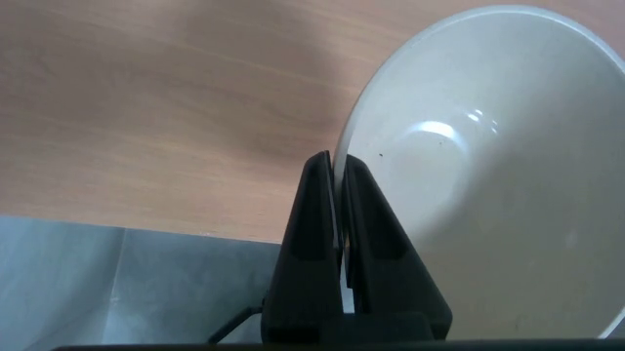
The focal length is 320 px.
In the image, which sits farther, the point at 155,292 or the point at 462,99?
the point at 155,292

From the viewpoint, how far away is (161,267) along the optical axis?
35.36 inches

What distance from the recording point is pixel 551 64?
0.145 metres

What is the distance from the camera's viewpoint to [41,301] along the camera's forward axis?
486 mm

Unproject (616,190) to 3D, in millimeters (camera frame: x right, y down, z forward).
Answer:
(141, 6, 145)

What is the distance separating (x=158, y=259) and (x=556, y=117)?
965 millimetres

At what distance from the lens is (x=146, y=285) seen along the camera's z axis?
0.882 meters

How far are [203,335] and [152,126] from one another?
0.887 metres

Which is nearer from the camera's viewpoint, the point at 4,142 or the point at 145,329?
the point at 4,142

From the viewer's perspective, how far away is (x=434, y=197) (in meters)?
0.180

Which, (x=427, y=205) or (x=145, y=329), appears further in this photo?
(x=145, y=329)

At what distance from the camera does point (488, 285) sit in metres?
0.161

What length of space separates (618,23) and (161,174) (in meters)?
0.636

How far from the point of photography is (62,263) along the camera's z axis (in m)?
0.540

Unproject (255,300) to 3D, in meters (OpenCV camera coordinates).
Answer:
(-0.174, 0.374, 0.964)

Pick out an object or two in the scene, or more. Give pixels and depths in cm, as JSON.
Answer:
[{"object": "tilted large bowl", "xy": [498, 146], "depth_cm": 17.6}]

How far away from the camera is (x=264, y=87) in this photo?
240mm

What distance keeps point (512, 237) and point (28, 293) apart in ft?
1.966
